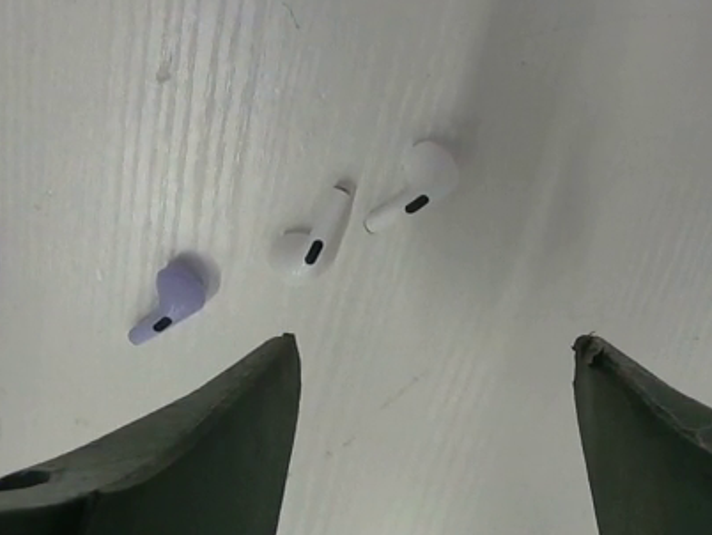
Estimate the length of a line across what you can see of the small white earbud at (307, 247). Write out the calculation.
True size ≈ 2.9 cm
Opposite edges: (282, 273), (350, 205)
Size in pixels = √((350 - 282)² + (273 - 205)²) = 96 px
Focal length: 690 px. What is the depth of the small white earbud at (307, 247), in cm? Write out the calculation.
Depth = focal length × true size / size in pixels = 690 × 2.9 / 96 = 20.8 cm
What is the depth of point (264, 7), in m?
0.18
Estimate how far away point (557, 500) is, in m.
0.25
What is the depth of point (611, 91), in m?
0.19
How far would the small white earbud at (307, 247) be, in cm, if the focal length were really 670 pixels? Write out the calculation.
Depth = focal length × true size / size in pixels = 670 × 2.9 / 96 = 20.2 cm
